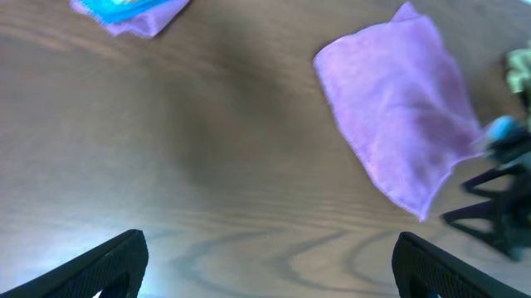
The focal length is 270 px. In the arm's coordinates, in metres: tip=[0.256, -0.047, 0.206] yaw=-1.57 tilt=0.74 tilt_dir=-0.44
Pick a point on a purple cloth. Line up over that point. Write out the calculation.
Purple cloth: at (390, 74)
Spot straight below the gripper: (192, 217)
Offset right in the image ≈ 0.297 m
Offset up in the image ≈ 0.222 m
Image right, in the arm's axes = (cos(yaw), sin(yaw)) = (cos(-1.57), sin(-1.57)) = (0.001, -1.000)
Image up, in the arm's axes = (-sin(yaw), cos(yaw)) = (1.000, 0.001)
Move = offset right × image right + offset up × image up = 0.297 × (0.001, -1.000) + 0.222 × (1.000, 0.001) = (0.222, -0.297) m
Target = tip + move = (0.256, -0.047) + (0.222, -0.297) = (0.478, -0.344) m
Distance to move = √(0.222² + (-0.297)²) = 0.371 m
Already lined up (within 0.02 m)? 0.371 ≥ 0.02, so no
